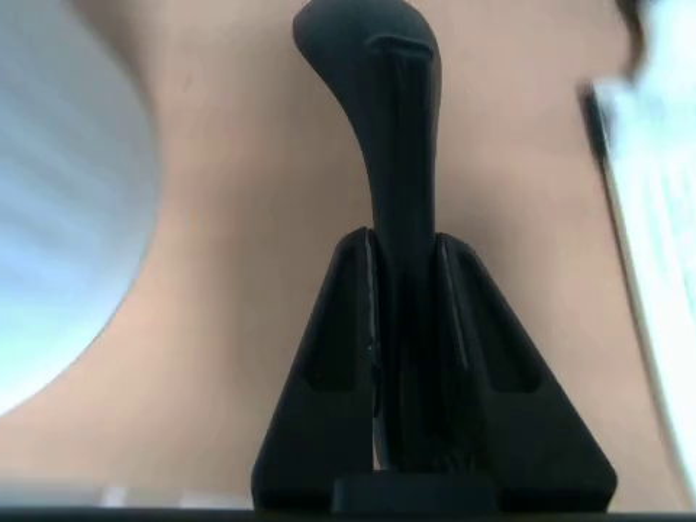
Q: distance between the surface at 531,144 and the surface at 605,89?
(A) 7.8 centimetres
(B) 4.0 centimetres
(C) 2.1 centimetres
B
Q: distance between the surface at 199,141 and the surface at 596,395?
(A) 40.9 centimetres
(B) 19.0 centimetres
B
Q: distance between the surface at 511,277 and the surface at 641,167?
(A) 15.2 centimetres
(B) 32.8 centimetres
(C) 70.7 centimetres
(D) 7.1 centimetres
D
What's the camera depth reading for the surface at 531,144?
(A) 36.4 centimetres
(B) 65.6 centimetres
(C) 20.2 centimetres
C
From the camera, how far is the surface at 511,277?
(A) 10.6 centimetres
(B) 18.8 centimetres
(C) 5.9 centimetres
B
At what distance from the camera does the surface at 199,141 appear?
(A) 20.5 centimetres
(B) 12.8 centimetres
A
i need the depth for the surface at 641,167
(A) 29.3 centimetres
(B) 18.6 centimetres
B
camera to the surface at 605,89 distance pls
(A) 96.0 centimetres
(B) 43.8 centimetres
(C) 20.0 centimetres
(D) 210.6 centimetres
C
